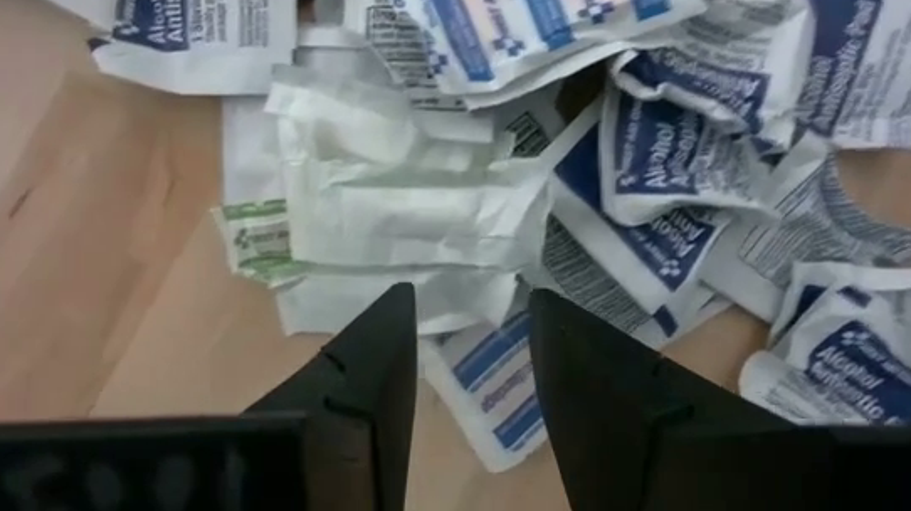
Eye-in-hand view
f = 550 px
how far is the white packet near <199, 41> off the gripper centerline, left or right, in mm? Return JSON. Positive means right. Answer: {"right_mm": -62}
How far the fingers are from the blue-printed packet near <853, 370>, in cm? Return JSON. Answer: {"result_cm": 9.5}
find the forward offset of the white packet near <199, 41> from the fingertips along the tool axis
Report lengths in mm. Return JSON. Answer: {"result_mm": 30}
